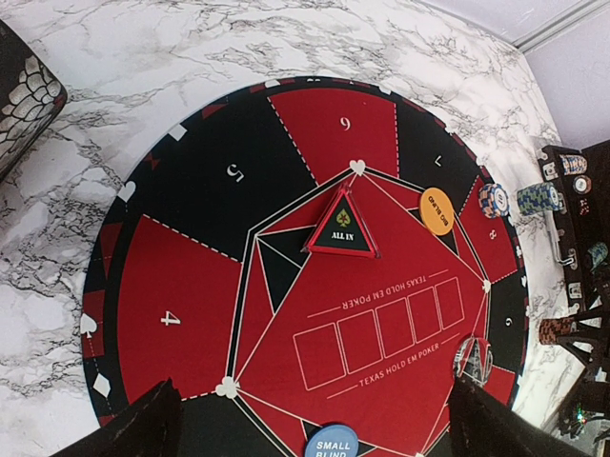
what depth is the spot at pixel 478,61 at
Answer:
43.7 cm
How far does the spot at pixel 260,101 lie from the point of view of this shot?
Answer:
25.2 cm
For the spot at pixel 202,106 and the spot at pixel 109,193, whose distance to the camera is larger?
Answer:
The spot at pixel 202,106
